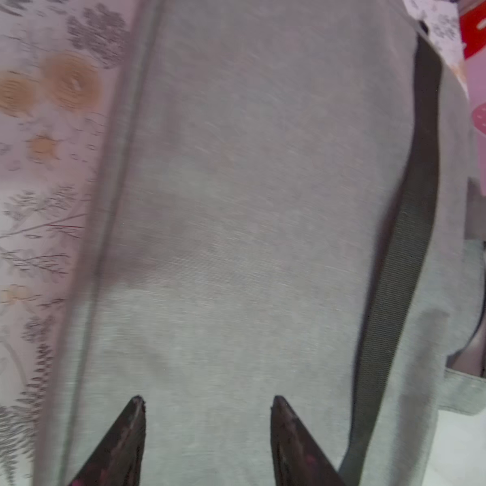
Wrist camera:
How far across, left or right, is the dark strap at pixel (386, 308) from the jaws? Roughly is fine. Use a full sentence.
The side-to-side move that centers the gripper on the dark strap at pixel (386, 308) is 0.13 metres to the right.

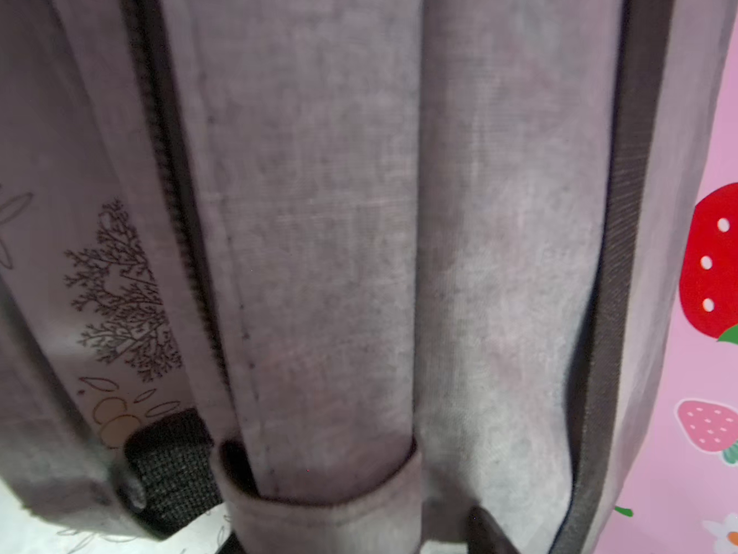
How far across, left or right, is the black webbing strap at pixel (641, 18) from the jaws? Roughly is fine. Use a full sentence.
The side-to-side move that centers the gripper on the black webbing strap at pixel (641, 18) is 0.05 metres to the right.

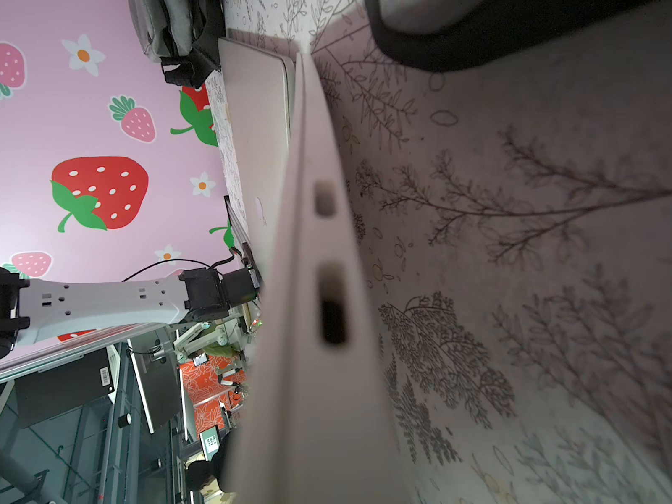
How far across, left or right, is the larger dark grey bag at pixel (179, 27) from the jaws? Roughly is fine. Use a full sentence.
The side-to-side move that centers the gripper on the larger dark grey bag at pixel (179, 27) is 0.17 metres to the left.

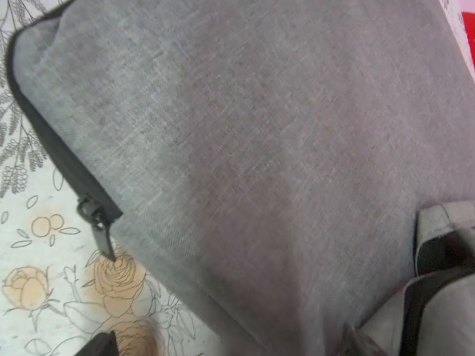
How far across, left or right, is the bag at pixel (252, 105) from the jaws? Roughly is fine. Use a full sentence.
The side-to-side move that centers the gripper on the bag at pixel (252, 105) is 0.01 metres to the right.

